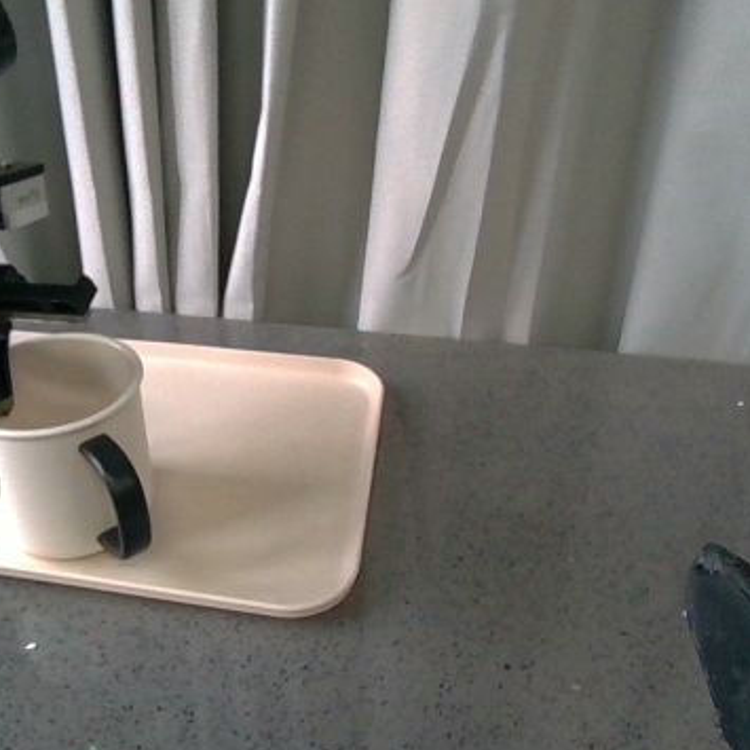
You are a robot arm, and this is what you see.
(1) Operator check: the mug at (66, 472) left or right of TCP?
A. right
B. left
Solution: B
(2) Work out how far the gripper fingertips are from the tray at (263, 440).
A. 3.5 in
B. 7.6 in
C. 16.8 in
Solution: C
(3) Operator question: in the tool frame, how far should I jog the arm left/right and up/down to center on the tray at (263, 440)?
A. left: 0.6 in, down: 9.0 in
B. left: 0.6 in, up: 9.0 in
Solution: A
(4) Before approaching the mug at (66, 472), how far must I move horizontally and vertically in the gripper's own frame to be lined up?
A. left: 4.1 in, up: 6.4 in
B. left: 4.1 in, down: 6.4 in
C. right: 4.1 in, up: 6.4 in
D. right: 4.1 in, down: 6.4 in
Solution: B
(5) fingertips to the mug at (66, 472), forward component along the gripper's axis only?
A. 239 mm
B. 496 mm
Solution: A
